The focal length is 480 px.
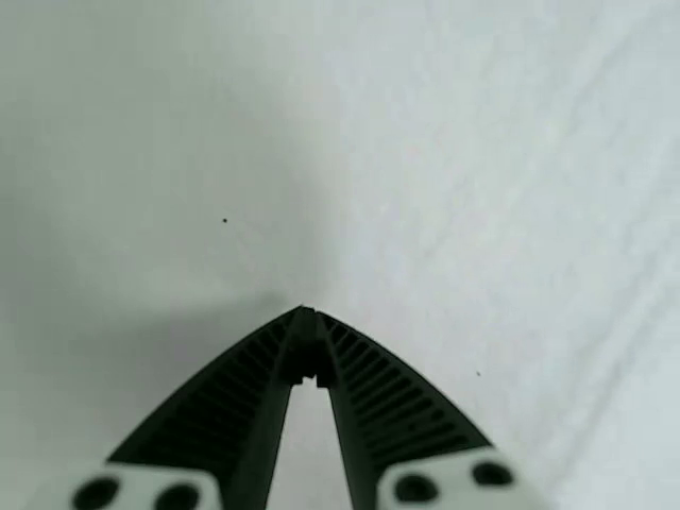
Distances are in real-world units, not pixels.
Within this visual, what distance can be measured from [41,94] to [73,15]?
22 mm

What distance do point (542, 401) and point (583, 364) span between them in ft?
0.048

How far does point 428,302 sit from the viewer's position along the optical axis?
12.8 centimetres

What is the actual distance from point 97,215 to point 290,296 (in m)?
0.057

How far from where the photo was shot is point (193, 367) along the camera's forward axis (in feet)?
0.464

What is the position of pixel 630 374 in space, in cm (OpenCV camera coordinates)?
(7.6, 3.1, 12.7)

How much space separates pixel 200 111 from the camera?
0.121m

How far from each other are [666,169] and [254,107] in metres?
0.099

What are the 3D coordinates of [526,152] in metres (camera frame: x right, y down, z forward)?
(0.045, -0.025, 0.115)

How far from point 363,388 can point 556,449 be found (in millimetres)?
74

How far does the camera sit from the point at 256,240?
12.9cm

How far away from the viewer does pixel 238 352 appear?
4.16 inches

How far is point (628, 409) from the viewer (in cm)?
12.9

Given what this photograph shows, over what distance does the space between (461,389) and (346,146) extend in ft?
0.240

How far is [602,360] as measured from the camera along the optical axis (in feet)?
0.415

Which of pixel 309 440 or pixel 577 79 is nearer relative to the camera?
pixel 577 79

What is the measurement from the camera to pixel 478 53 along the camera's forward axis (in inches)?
4.35

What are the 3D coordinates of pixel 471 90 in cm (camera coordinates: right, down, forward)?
(3.1, -3.9, 11.3)

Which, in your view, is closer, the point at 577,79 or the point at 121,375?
the point at 577,79

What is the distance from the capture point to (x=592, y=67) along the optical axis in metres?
0.108
